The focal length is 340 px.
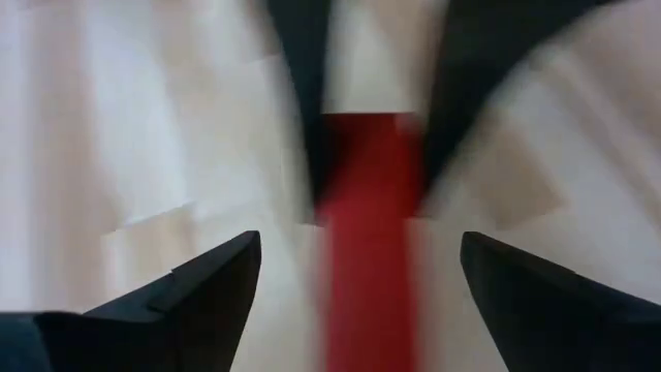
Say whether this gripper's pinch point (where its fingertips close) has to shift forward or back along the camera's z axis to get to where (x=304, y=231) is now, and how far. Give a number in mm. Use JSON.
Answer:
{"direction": "forward", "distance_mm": 57}

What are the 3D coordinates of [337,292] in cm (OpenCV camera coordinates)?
(0.1, 2.7, 8.8)

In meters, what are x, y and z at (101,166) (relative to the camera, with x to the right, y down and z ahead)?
(-0.130, -0.012, 0.186)

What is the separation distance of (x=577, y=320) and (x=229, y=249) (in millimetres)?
79

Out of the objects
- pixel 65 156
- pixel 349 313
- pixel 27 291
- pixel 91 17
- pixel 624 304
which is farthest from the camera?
pixel 91 17

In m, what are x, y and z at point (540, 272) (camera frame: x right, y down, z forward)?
(0.047, 0.019, 0.075)

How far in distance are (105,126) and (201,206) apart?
84mm

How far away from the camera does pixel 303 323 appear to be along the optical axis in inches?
5.92

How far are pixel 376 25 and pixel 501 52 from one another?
0.161 metres

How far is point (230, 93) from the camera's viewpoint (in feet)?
0.662

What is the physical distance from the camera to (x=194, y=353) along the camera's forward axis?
0.066 meters

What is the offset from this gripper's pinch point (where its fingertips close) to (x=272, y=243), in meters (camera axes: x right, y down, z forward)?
(-0.040, 0.008, 0.055)

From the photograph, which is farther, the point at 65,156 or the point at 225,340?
the point at 65,156

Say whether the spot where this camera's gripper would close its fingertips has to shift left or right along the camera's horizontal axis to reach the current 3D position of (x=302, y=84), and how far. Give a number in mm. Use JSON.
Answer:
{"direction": "left", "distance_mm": 18}

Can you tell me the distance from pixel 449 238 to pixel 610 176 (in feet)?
0.303

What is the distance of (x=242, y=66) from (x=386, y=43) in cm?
9.3

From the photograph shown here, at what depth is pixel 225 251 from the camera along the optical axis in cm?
8.7

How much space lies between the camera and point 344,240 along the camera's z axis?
0.094 m

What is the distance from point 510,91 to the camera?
0.194 m

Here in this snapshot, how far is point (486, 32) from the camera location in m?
0.076

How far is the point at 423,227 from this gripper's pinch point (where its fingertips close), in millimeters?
65

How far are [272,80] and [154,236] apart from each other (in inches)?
4.37

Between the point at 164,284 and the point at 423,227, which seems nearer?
the point at 164,284

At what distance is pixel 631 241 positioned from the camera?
0.158 m

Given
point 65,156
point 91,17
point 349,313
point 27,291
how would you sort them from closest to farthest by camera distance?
point 349,313 → point 27,291 → point 65,156 → point 91,17

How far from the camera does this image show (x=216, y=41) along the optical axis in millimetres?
219

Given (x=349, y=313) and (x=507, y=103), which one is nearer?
(x=349, y=313)
